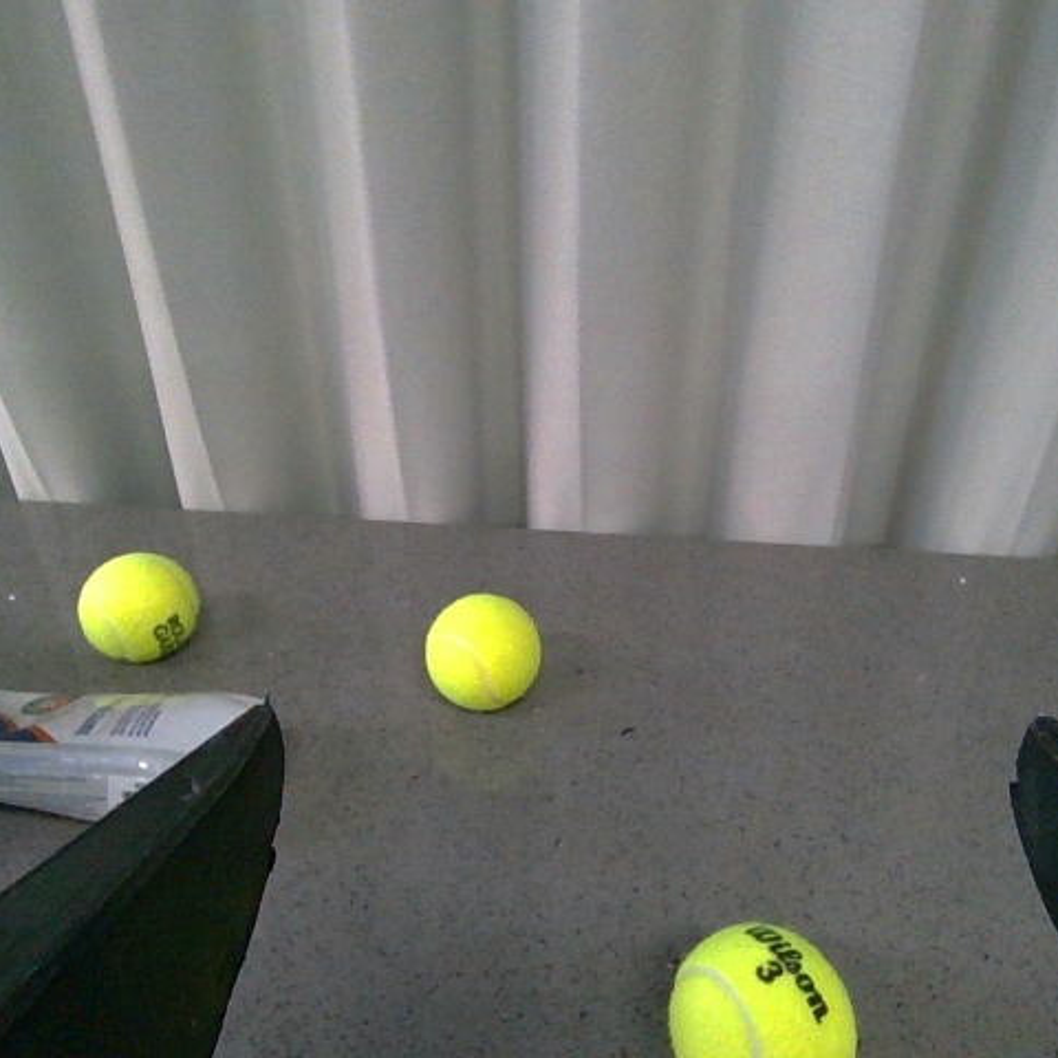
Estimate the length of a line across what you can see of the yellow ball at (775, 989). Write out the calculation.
Real size ≈ 6.1 cm
Edges: (675, 989), (845, 989)
Apparent size = 845 - 675 = 170 px
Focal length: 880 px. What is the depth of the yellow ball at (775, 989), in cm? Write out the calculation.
Depth = focal length · real size / apparent size = 880 · 6.1 / 170 = 31.6 cm
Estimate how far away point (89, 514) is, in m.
0.726
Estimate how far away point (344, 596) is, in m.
0.629
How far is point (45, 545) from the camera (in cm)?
68.3
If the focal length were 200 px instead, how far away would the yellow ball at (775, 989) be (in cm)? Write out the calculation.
Depth = focal length · real size / apparent size = 200 · 6.1 / 170 = 7.2 cm
